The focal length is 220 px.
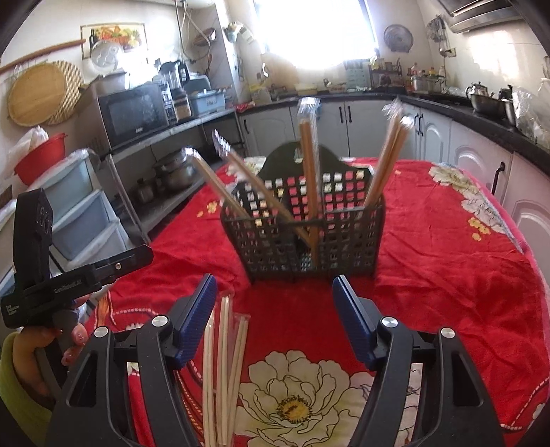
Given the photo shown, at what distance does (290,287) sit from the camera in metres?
0.268

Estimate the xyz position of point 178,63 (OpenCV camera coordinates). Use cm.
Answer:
(-59.0, -97.7, 95.0)

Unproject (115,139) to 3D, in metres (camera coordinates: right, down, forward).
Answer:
(-0.681, -0.361, 0.688)

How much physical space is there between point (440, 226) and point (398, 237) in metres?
0.089

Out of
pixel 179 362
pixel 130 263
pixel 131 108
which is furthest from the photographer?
pixel 131 108

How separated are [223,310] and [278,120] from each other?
157.8 centimetres

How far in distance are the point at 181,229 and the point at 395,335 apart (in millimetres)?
468

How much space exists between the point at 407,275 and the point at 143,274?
17.05 inches

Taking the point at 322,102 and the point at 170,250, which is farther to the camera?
the point at 322,102

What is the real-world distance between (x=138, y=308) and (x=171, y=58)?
73.58 inches

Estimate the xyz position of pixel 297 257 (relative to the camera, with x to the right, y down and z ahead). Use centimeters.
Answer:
(2.7, 4.1, 26.2)

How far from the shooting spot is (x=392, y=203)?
1.196 ft

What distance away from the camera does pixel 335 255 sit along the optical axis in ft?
0.821

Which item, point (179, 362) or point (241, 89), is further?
point (241, 89)

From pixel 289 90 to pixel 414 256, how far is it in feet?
6.726

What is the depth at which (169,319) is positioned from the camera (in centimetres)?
7.4

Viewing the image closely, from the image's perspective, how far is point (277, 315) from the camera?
23.8cm

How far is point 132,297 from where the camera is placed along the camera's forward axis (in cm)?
29.8

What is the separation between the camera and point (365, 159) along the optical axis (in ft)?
1.784

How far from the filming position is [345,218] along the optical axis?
21.5cm

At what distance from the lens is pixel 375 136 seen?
139.2 cm

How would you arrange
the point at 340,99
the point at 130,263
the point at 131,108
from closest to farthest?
the point at 130,263, the point at 131,108, the point at 340,99

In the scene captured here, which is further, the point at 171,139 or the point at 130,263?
the point at 171,139
